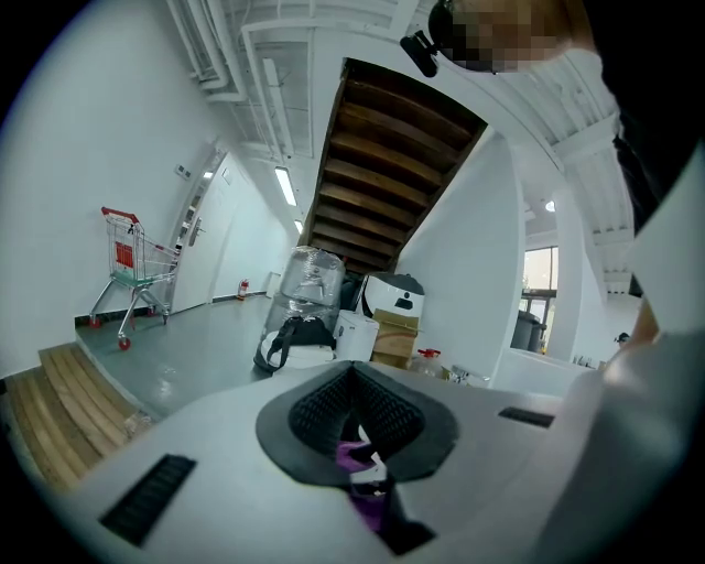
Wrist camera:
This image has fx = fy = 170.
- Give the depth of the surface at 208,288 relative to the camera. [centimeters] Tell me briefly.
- Relative to the camera, the surface at 208,288 sits at a depth of 203.3 cm.
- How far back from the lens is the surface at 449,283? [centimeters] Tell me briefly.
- Along the camera's viewing axis, the surface at 449,283 is 129.2 cm out.
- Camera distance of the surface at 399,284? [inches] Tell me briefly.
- The depth of the surface at 399,284 is 53.0 in.
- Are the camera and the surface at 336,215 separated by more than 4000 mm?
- No
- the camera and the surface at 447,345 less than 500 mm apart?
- No
